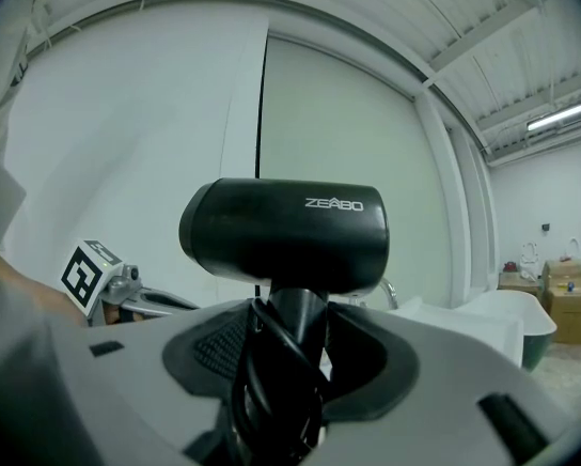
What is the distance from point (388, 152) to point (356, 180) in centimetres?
42.3

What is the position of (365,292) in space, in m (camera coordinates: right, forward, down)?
(0.051, 0.102, 0.041)

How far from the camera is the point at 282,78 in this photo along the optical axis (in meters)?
0.67

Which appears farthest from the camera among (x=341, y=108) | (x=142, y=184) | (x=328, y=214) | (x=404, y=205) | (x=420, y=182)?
(x=420, y=182)

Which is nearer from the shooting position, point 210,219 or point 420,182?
point 210,219

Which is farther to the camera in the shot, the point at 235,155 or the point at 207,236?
the point at 235,155

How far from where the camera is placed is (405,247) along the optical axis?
2.815 ft

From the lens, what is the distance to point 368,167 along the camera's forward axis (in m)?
0.80

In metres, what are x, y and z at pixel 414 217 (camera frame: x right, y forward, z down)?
(0.832, 0.922, -0.092)

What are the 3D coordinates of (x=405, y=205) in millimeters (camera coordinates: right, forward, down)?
(729, 890, -163)

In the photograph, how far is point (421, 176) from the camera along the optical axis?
101.9 centimetres

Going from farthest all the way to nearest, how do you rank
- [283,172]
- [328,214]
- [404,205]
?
[404,205], [283,172], [328,214]

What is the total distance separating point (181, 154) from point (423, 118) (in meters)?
2.14

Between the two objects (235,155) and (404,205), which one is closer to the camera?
(235,155)

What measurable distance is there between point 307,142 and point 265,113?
23.4 centimetres

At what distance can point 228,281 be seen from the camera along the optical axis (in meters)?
0.39

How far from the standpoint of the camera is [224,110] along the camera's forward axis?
0.41 m

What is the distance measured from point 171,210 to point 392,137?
1.34 meters

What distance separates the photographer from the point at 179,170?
1.200 ft

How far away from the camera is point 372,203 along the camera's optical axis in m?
0.10

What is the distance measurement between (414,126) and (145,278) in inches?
81.39

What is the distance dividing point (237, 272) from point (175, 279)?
14.31 inches

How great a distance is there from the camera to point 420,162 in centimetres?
104.2
